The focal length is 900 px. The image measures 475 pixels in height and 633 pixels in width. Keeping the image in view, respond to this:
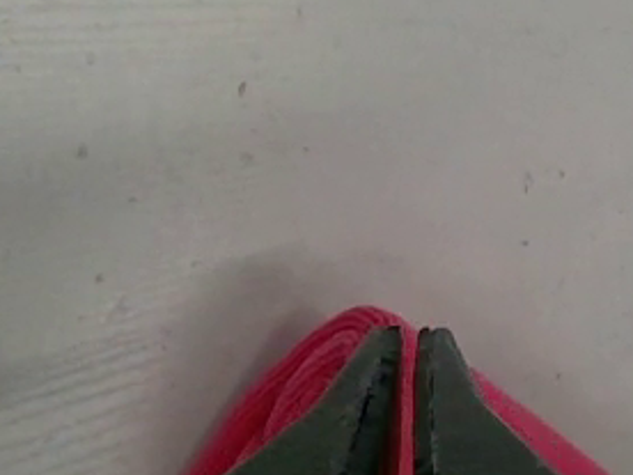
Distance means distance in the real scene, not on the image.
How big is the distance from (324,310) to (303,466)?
16.7cm

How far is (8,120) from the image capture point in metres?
0.217

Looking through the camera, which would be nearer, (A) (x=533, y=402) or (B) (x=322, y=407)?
(B) (x=322, y=407)

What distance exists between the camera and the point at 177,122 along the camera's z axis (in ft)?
0.768

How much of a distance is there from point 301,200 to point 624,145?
0.127 meters

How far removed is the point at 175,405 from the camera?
24.0cm

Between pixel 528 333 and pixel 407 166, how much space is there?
7.3 cm

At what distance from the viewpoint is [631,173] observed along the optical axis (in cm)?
30.7

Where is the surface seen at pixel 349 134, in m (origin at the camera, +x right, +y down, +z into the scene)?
(0.010, -0.030, 0.256)

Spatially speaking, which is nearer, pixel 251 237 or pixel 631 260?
pixel 251 237

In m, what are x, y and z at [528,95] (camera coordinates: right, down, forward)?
(0.069, -0.046, 0.284)

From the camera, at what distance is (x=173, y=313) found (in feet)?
0.780

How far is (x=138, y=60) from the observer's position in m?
0.228

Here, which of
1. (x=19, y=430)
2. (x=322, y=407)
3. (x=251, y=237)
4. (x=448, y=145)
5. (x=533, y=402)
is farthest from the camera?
(x=533, y=402)

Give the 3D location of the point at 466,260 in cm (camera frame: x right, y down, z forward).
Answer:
(4.7, 0.7, 27.8)

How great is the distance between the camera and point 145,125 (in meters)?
0.231

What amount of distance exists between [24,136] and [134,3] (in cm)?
4.2

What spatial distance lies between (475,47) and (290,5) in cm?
6.3

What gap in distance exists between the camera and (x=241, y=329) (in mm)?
246

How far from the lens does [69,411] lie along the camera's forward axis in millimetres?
229

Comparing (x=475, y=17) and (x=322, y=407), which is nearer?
(x=322, y=407)

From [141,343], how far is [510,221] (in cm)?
12.1

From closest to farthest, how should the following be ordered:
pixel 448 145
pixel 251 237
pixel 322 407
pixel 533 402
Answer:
1. pixel 322 407
2. pixel 251 237
3. pixel 448 145
4. pixel 533 402
